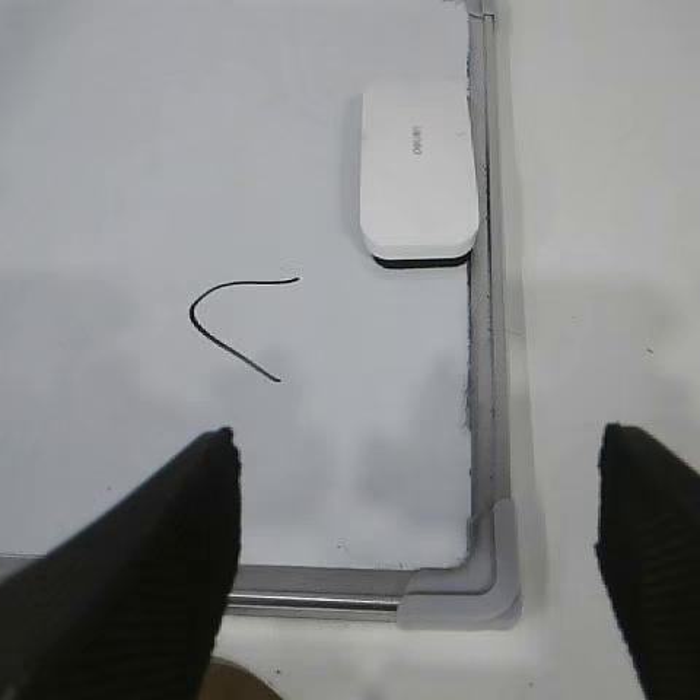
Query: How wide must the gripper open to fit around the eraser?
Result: I'd put it at 6.3 centimetres.
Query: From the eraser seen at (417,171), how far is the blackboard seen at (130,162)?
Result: About 17.0 centimetres apart.
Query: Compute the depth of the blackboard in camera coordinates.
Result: Approximately 42.2 centimetres.
